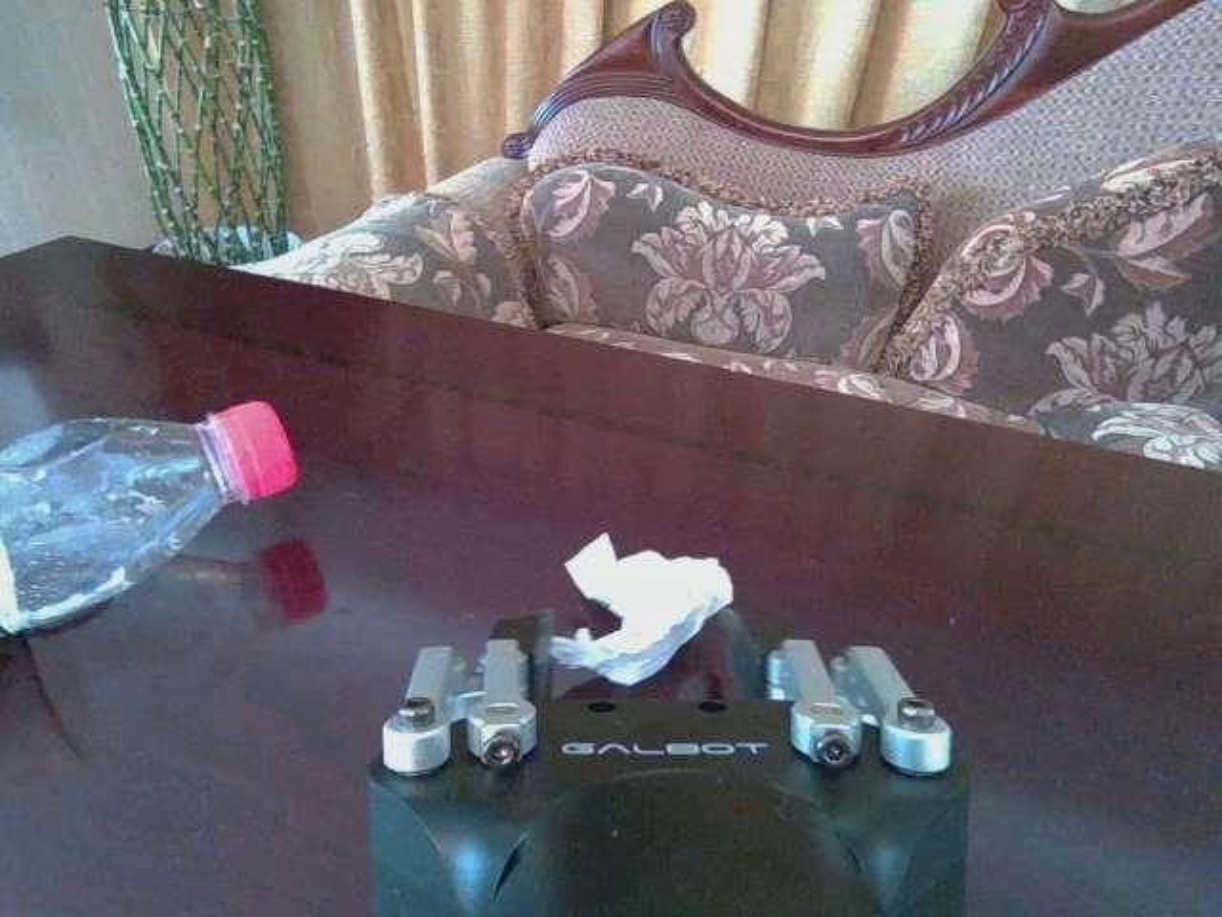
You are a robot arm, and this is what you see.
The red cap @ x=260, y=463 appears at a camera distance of 25.1 cm.
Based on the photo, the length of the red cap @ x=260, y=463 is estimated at 3.2 cm.
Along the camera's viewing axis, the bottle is 22.0 cm out.
